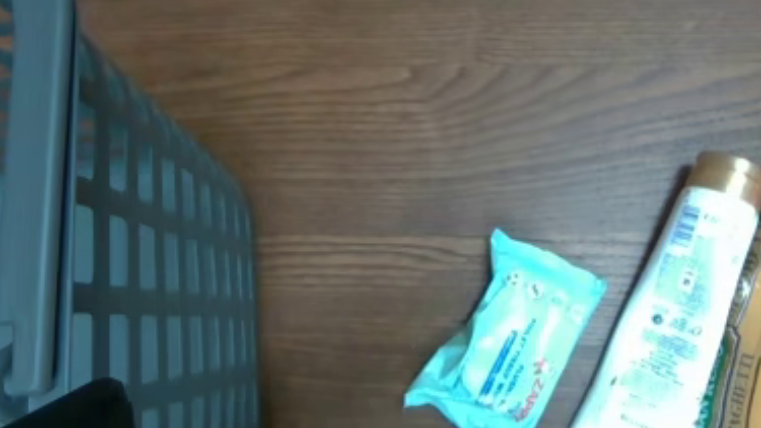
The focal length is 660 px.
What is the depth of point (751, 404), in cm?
37.5
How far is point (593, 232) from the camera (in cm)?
44.4
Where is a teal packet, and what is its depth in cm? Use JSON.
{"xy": [488, 378], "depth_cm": 39.9}
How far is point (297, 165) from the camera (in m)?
0.47
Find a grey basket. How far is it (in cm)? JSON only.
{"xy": [35, 264], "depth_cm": 16.9}
